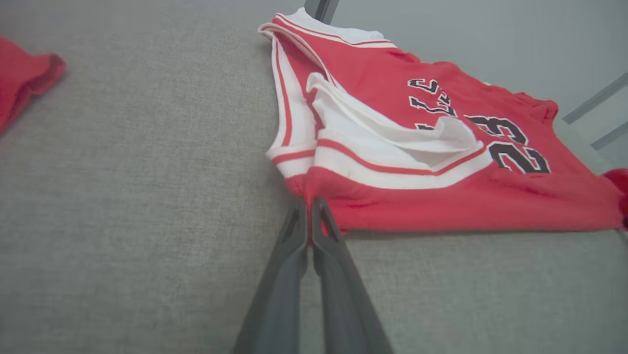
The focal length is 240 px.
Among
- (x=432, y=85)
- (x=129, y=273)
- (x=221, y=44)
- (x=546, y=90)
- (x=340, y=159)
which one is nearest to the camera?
(x=129, y=273)

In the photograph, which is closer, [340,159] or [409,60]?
[340,159]

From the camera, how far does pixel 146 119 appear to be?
0.13 m

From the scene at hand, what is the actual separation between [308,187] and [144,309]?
0.274ft

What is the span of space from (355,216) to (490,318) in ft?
0.34

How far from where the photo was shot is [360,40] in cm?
27.3

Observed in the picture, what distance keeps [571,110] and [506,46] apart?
463 mm

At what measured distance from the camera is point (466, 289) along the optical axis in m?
0.14

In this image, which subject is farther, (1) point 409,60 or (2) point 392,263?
(1) point 409,60

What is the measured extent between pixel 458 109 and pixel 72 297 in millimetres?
319

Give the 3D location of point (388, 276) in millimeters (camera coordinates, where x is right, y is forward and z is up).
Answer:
(41, 131, -48)

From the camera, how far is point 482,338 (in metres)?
0.13

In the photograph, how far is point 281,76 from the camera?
18.8 centimetres

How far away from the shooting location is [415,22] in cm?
56.8

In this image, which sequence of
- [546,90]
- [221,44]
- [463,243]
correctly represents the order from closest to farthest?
[463,243] < [221,44] < [546,90]

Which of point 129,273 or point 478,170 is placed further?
point 478,170

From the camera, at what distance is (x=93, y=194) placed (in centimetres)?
10.4

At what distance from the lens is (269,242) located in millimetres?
118

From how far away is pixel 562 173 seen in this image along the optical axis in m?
0.25

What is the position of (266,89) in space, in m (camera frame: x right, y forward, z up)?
(-0.036, 0.179, 0.073)

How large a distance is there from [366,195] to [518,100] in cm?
35.2

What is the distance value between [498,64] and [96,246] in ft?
3.03

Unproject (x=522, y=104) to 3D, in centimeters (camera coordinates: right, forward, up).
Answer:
(29.7, 33.3, 11.8)
